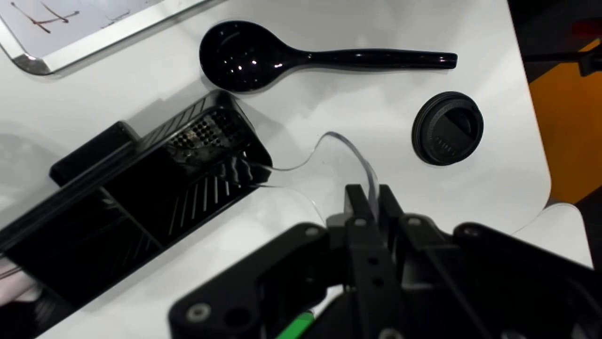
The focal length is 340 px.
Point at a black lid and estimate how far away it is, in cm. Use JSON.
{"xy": [448, 129], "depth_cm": 35.9}
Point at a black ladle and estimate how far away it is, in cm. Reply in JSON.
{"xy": [244, 58], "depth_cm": 29.0}
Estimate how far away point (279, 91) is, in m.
0.32
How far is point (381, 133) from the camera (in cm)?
36.0
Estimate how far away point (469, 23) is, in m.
0.34
